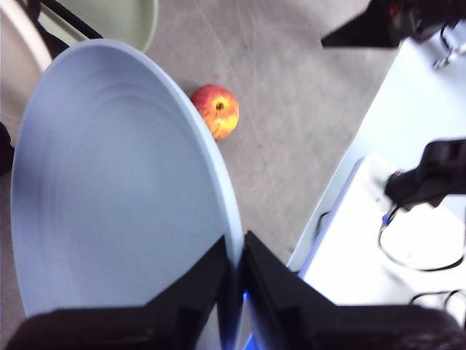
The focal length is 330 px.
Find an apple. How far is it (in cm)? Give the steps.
Location: (215, 103)
Edge pixels: (205, 85), (232, 130)
Size in the image = √((232 - 205)² + (130 - 85)²) = 52 px
True size ≈ 6.8 cm
Distance = focal length · true size / size in the image = 330 · 6.8 / 52 = 43.2 cm
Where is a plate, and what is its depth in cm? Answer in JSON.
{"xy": [124, 195], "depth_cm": 19.0}
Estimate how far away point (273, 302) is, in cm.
7.9
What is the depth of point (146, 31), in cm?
37.9
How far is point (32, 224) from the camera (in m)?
0.223
